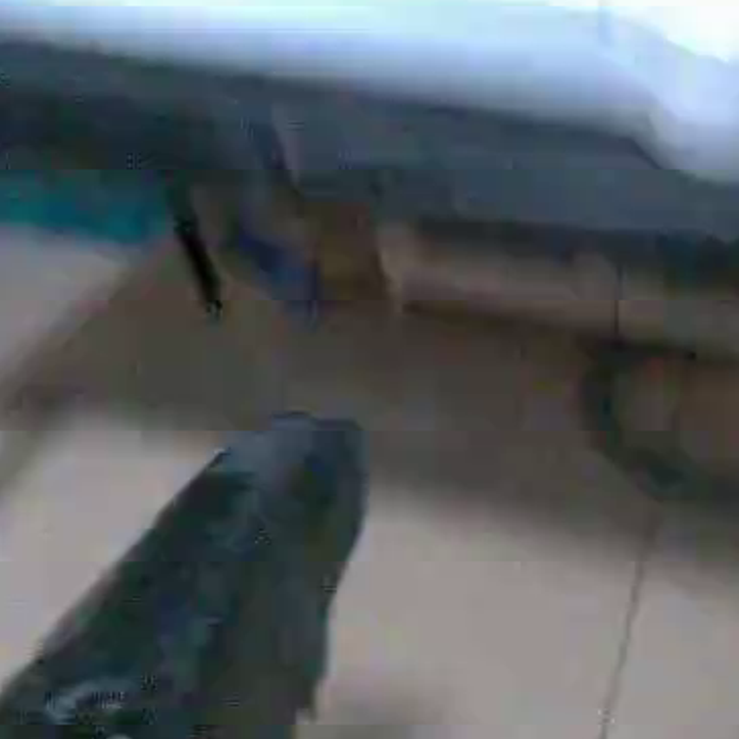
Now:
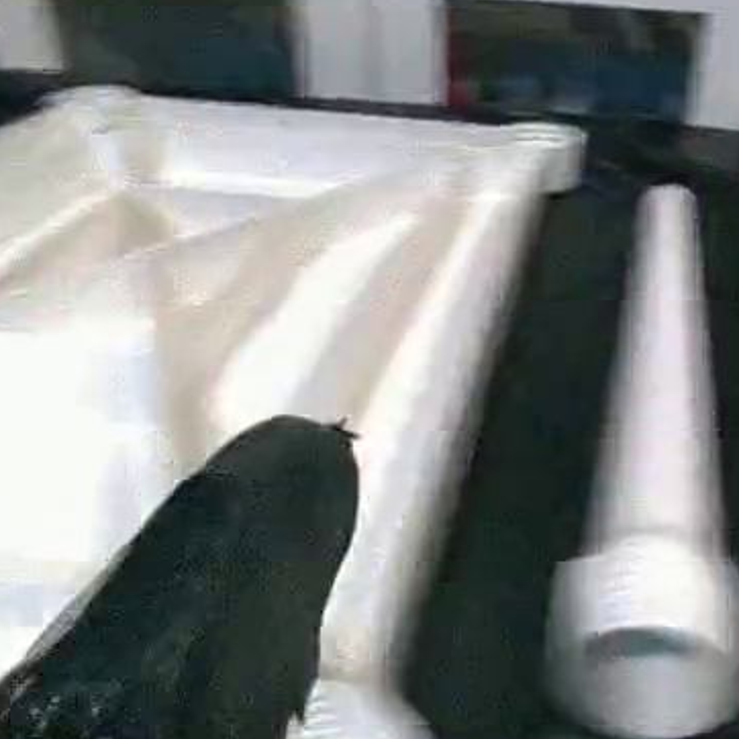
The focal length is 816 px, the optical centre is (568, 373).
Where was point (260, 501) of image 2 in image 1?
on the gripper
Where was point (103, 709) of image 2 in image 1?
on the gripper
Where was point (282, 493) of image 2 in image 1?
on the gripper
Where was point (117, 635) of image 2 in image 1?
on the gripper
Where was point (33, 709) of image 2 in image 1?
on the gripper
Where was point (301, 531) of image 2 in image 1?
on the gripper
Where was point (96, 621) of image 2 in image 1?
on the gripper
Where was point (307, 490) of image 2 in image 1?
on the gripper
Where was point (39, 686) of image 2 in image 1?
on the gripper
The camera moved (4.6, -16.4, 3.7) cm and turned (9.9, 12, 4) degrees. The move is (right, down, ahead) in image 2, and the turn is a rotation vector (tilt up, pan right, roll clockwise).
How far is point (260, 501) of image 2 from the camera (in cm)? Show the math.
In image 1: it moves with the camera, so can't triangulate
Depth by eye ≈ 7.4 cm
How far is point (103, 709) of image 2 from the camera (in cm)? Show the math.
In image 1: it moves with the camera, so can't triangulate
Depth by eye ≈ 5.5 cm
